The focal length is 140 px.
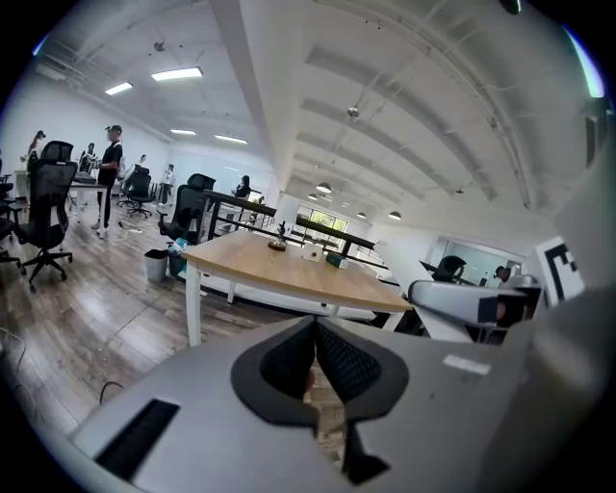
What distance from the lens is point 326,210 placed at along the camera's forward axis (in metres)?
7.067

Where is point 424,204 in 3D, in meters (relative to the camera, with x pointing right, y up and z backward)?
(4.821, 1.740, -5.017)

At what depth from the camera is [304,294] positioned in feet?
1.946

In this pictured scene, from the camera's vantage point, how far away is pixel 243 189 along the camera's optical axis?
3409mm

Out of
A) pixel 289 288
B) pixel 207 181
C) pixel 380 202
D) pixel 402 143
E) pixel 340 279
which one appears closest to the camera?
pixel 289 288

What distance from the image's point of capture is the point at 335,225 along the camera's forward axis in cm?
725.3

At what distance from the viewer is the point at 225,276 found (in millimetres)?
539

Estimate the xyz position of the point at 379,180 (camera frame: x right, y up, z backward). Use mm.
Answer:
(2730, 2558, -5054)

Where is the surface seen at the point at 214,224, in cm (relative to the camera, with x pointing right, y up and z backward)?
(-98.7, 22.2, -134.1)

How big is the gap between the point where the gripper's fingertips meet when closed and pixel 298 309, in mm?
1578

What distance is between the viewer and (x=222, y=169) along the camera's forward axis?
4.748 metres

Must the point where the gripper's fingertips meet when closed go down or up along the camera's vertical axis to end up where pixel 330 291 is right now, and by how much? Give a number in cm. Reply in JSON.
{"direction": "down", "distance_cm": 15.1}

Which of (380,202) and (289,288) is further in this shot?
(380,202)

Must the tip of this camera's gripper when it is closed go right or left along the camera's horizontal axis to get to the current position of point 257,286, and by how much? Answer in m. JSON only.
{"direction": "left", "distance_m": 0.221}

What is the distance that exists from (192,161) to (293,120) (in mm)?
4414

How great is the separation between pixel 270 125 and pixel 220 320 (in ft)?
8.800

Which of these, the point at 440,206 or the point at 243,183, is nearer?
the point at 243,183

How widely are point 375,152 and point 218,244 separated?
15.924 ft

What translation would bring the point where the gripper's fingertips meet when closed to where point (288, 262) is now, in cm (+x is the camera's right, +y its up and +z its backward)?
(-13.2, -4.2, -73.3)

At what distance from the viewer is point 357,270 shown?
120.2cm

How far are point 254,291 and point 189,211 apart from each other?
1.241m

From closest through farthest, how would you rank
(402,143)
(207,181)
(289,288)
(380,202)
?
(289,288) → (207,181) → (402,143) → (380,202)

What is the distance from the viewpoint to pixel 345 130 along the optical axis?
10.793ft

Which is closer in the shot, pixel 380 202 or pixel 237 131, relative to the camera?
pixel 237 131

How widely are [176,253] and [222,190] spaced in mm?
4637

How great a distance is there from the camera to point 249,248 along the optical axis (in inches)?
33.15

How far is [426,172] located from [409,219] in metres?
2.461
